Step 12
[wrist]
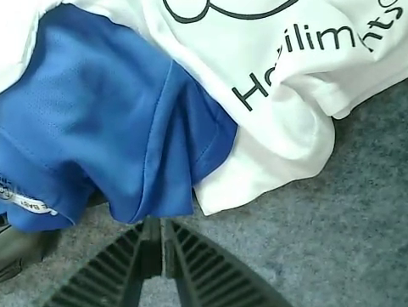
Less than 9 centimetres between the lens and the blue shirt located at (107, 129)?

no

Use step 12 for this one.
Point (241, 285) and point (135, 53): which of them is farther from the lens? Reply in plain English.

Farther: point (135, 53)

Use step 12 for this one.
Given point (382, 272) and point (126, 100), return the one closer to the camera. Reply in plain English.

It's point (126, 100).

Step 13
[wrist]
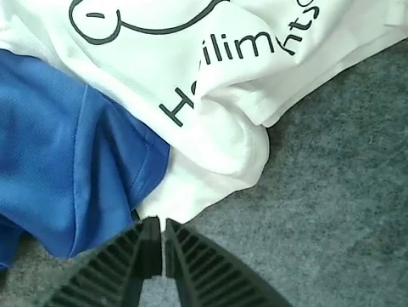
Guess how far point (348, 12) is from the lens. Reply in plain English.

I'd say 22.1 centimetres.

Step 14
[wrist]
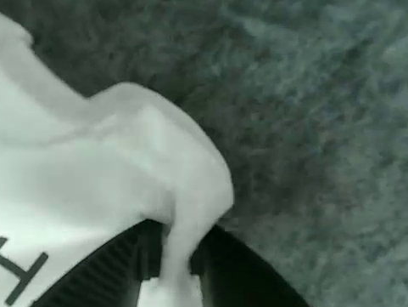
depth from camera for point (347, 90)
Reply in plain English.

10.7 centimetres, roughly.

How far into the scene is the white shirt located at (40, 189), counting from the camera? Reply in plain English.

11.1 centimetres or so.

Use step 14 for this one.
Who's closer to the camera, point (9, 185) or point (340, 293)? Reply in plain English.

It looks like point (9, 185) is nearer.

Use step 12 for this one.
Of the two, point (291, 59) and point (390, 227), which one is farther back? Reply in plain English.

Looks like point (390, 227).

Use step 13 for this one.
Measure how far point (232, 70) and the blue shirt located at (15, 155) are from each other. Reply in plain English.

About 11.9 centimetres apart.

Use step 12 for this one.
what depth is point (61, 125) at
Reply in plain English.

Depth: 18.7 centimetres.

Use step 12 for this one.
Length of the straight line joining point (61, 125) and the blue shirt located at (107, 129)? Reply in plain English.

Around 2.7 centimetres.

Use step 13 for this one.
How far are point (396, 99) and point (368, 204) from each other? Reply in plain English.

Estimated: 6.5 centimetres.

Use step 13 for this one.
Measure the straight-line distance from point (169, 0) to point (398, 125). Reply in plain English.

Around 15.4 centimetres.

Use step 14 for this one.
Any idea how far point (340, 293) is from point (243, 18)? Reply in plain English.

Roughly 10.3 centimetres.

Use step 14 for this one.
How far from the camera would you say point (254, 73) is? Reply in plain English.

About 10.3 centimetres.

